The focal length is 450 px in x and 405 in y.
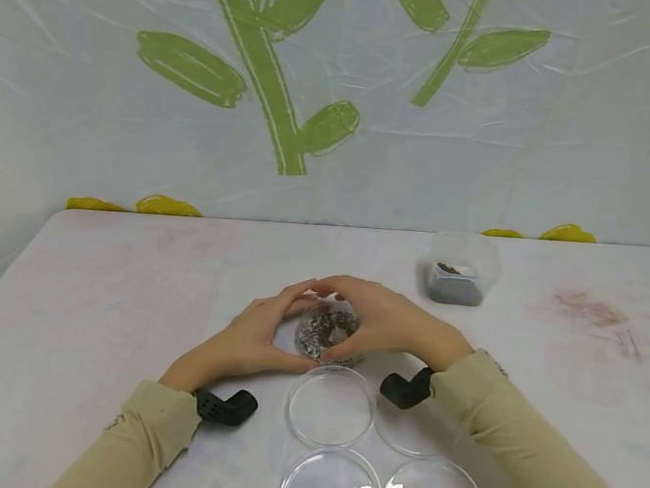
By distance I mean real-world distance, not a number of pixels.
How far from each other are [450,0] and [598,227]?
0.45 metres

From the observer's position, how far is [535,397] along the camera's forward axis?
514 mm

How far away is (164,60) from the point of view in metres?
0.49

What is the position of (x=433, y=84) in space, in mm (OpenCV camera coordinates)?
(122, -197, 492)

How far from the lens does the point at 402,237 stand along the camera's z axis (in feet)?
2.25

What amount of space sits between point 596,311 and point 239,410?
474 mm

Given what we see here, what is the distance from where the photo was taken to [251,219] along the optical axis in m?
0.70

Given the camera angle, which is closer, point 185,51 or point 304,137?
point 185,51

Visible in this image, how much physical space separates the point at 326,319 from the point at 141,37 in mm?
397

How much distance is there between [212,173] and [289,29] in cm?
24.7

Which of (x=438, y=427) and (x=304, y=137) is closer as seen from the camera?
(x=438, y=427)

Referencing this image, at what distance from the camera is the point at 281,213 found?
686 millimetres

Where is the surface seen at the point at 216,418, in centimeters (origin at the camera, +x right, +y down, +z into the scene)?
(-10.2, 18.1, 45.5)

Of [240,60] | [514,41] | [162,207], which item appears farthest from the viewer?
[162,207]

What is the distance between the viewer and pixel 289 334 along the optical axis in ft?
1.80

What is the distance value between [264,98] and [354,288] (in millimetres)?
267

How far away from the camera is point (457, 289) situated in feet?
1.97

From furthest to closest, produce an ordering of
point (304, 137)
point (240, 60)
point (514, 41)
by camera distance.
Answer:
point (304, 137) → point (240, 60) → point (514, 41)

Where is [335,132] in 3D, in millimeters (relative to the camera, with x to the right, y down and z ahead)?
(13, -151, 552)

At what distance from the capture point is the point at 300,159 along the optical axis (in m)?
0.60

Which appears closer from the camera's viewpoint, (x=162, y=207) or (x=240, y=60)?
(x=240, y=60)

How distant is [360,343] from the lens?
0.46 meters

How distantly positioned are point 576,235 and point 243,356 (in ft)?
1.77
